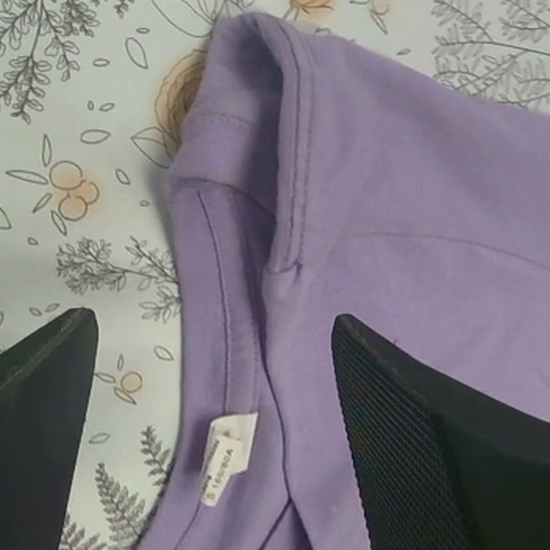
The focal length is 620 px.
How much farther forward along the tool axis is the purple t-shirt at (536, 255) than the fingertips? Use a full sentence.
In the gripper's forward direction, the gap from the tips to the purple t-shirt at (536, 255) measures 9.8 cm.

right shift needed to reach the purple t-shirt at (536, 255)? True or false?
True

